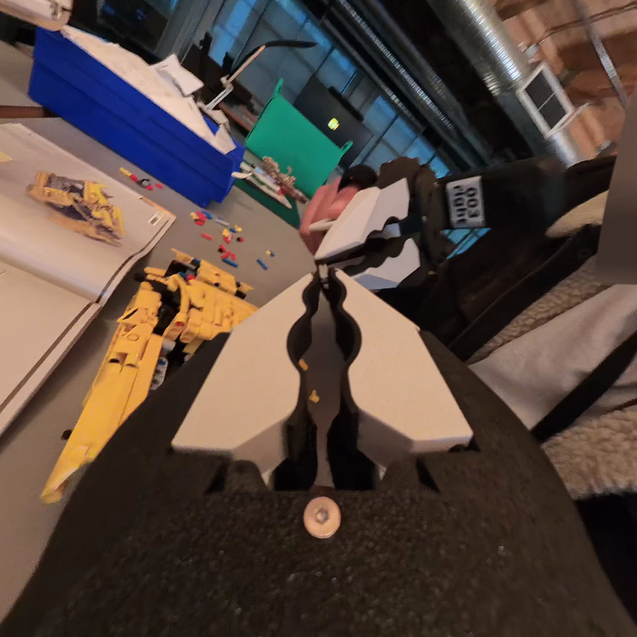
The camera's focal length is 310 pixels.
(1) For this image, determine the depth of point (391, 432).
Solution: 6.8 centimeters.
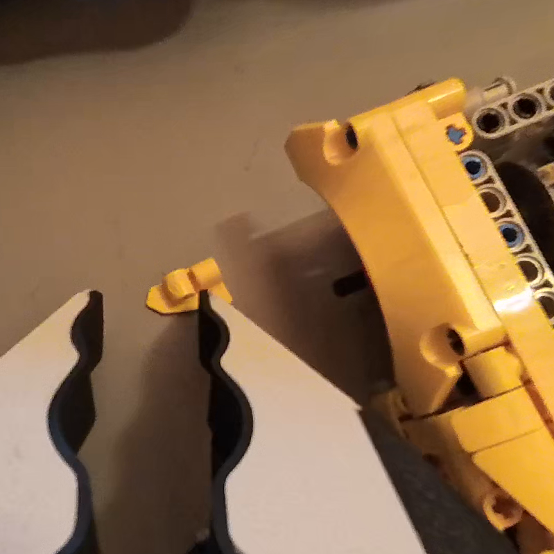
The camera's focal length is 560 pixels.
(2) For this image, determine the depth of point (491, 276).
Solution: 12.0 centimeters.
